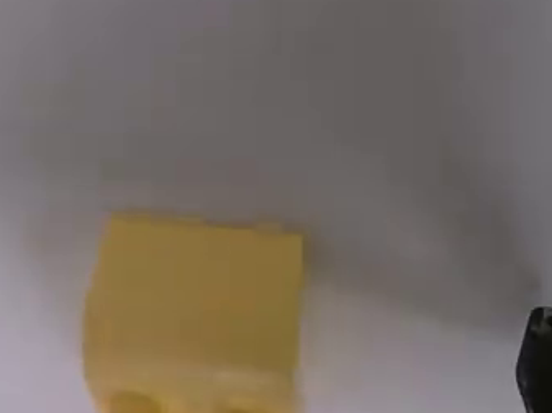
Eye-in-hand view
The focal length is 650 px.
Compute the lateral displacement of the yellow block near (195, 287) from the center of the fingertips. Roughly is fine.
Left: 2 millimeters.
